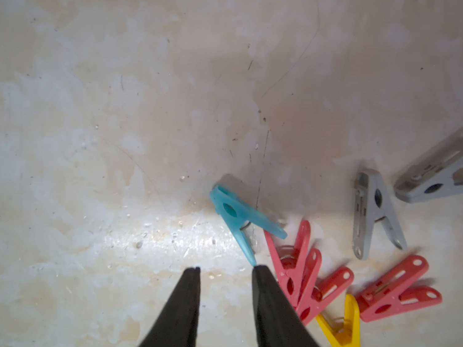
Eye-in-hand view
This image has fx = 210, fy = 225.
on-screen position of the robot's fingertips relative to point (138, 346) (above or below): above
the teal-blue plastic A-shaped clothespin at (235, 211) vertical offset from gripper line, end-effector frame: up 3mm
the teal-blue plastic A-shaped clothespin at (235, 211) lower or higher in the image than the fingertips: higher
